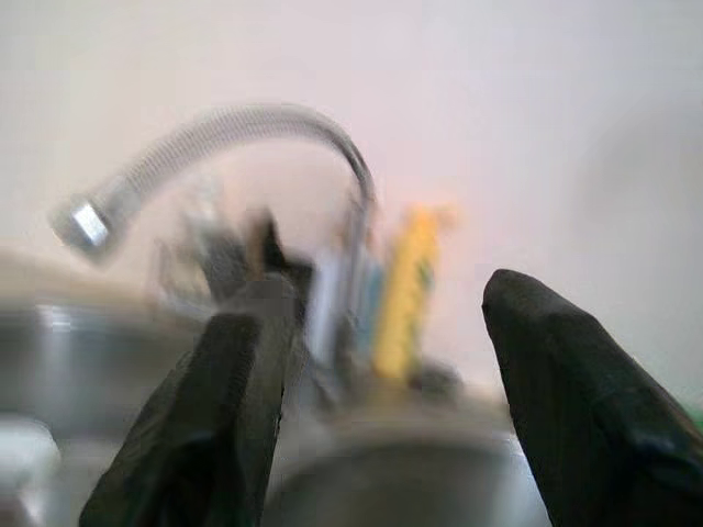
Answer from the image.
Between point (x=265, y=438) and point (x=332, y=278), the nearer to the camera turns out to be point (x=265, y=438).
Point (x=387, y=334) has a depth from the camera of 0.466 m.
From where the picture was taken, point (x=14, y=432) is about 0.455 m away.
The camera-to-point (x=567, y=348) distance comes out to 0.067 m.
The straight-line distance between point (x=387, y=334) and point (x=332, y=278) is 0.082 m.
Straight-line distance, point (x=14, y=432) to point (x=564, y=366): 0.568 m.
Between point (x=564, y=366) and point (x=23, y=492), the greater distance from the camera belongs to point (x=23, y=492).
